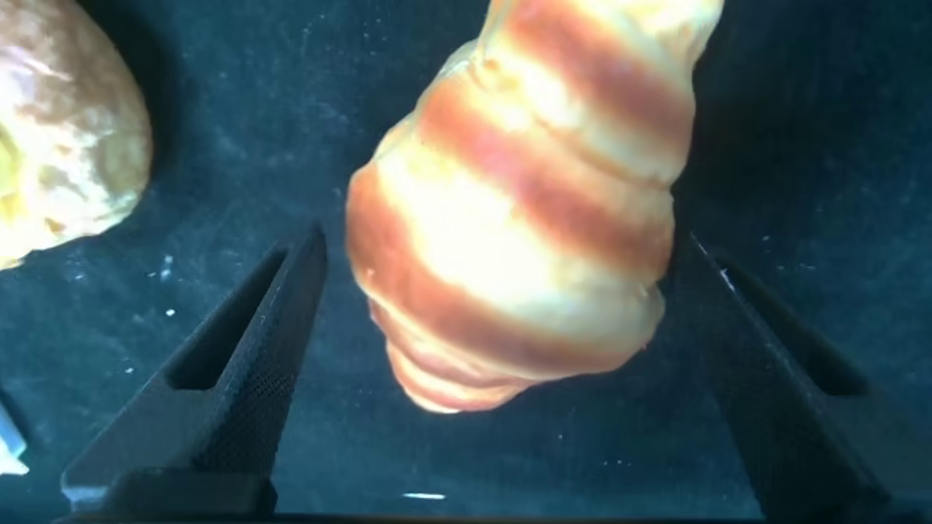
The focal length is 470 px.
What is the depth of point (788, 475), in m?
0.08
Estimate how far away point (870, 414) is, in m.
0.07
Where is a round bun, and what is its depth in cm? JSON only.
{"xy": [58, 131], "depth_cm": 9.9}
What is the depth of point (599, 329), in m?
0.10
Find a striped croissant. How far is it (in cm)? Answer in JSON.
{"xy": [524, 204], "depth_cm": 8.9}
